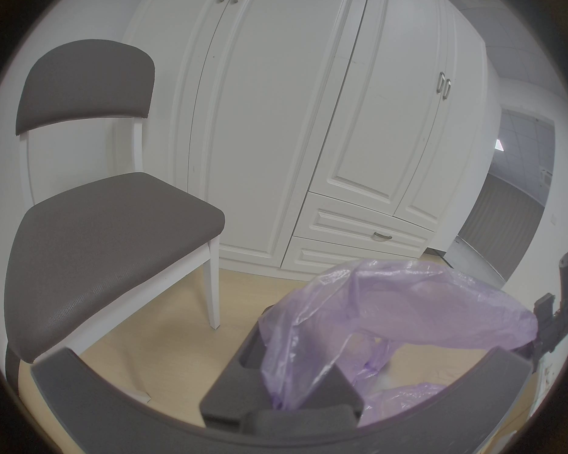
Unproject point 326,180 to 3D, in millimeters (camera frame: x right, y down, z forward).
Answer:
(140, -154, 498)

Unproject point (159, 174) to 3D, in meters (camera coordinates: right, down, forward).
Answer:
(-0.429, -0.182, 0.437)

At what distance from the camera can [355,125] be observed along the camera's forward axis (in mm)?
408

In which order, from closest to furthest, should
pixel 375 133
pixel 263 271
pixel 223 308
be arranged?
pixel 375 133, pixel 223 308, pixel 263 271

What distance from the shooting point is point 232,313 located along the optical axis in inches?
20.70

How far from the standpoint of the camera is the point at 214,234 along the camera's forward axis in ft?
0.773

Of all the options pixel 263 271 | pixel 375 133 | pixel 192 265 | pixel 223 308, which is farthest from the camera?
pixel 263 271

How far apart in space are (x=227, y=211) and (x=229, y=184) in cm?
10.1

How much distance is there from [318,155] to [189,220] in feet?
1.324

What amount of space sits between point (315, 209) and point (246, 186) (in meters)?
0.249

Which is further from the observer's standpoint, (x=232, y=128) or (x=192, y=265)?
(x=232, y=128)

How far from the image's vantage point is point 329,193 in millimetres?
522

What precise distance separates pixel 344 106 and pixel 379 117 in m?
0.126

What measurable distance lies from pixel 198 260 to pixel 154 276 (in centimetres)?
9.0

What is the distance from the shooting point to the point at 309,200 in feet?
1.744

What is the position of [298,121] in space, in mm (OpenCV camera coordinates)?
(42, -303, 398)

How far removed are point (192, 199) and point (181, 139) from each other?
0.285 m

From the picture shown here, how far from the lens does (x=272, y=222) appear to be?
22.37 inches

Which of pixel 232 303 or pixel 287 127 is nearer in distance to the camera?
pixel 287 127

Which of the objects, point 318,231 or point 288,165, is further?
point 318,231

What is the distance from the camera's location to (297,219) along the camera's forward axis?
0.569 meters

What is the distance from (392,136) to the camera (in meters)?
0.424

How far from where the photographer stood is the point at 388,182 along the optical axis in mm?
511
